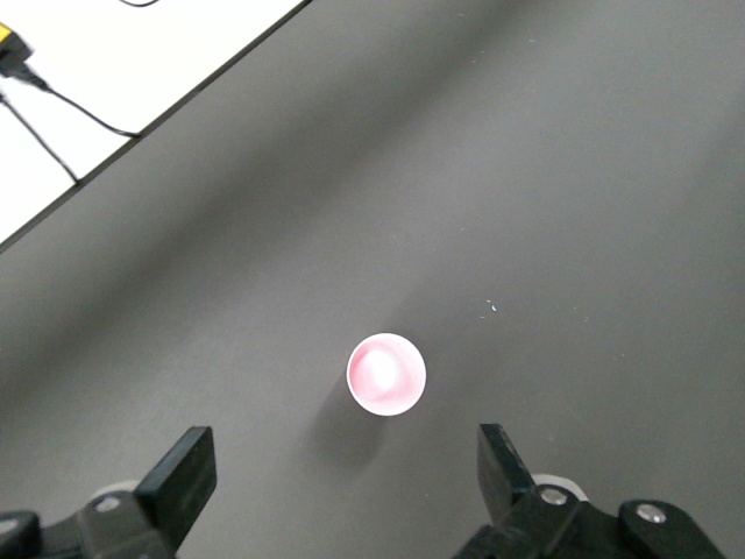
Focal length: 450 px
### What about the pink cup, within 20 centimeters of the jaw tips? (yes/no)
No

